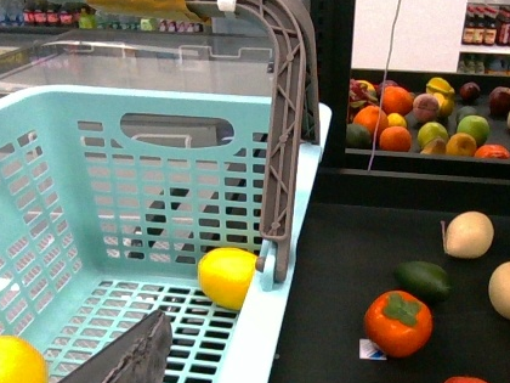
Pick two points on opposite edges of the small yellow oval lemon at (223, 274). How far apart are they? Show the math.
Real size ≈ 5.5 cm
Endpoints: (214, 303), (233, 247)
Size in the image = √((233 − 214)² + (303 − 247)²) = 59 px
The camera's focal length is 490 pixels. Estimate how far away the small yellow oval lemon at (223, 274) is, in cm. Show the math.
Distance from the camera = focal length × real size / size in the image = 490 × 5.5 / 59 = 45.7 cm
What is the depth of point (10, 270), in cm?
39.3
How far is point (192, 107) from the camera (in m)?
0.43
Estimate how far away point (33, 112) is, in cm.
42.1
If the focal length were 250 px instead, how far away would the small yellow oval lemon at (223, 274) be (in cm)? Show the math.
Distance from the camera = focal length × real size / size in the image = 250 × 5.5 / 59 = 23.3 cm
